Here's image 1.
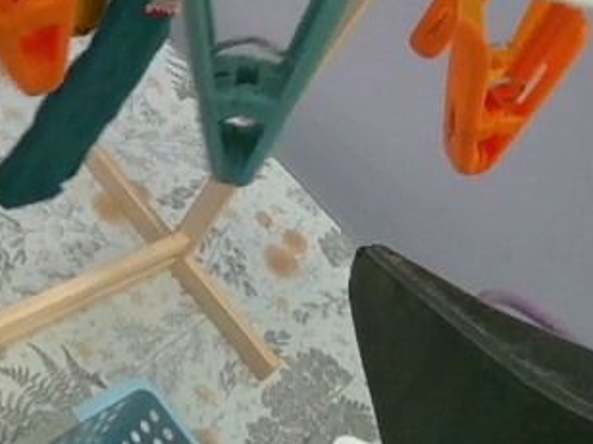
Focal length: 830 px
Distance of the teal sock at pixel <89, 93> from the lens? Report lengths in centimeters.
49.4 cm.

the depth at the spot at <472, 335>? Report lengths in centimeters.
10.7 cm.

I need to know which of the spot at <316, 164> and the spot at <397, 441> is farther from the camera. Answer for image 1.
The spot at <316, 164>.

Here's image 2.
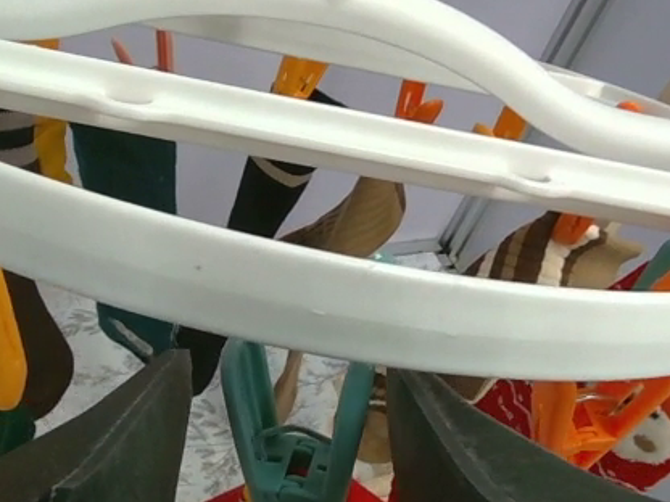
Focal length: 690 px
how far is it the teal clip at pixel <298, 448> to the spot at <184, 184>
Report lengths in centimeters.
62.7 cm.

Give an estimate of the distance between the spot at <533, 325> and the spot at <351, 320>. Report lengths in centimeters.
2.9 cm.

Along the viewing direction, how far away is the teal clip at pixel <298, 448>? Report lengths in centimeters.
15.1 cm.

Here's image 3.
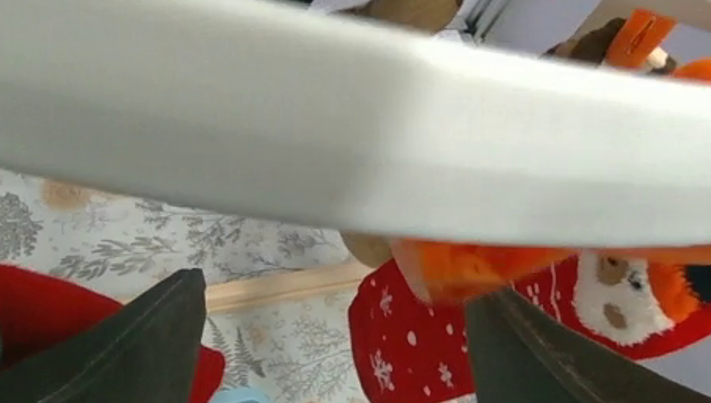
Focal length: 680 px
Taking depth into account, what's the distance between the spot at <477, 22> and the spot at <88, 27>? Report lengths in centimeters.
91.3 cm.

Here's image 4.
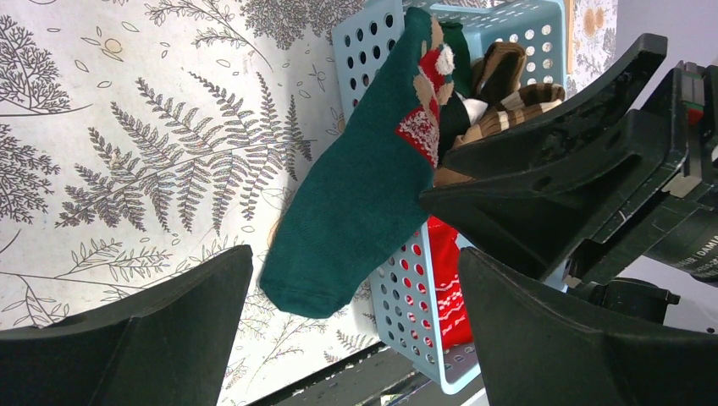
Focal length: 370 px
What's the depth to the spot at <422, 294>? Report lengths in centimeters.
25.6 cm.

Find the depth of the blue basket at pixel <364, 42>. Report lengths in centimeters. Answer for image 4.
23.9 cm.

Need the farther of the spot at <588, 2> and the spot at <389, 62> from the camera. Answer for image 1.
The spot at <389, 62>.

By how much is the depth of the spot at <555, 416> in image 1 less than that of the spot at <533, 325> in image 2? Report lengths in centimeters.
2.0 cm.

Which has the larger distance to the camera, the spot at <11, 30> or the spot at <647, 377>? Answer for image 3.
The spot at <647, 377>.

